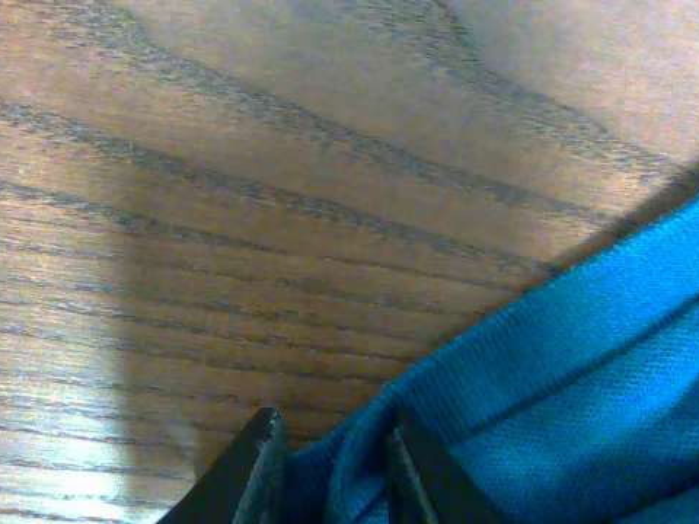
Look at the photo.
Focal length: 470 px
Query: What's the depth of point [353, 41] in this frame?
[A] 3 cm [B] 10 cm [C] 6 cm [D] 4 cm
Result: B
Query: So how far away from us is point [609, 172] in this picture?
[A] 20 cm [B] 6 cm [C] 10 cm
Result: C
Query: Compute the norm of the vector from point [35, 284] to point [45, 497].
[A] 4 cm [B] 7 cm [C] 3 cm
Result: A
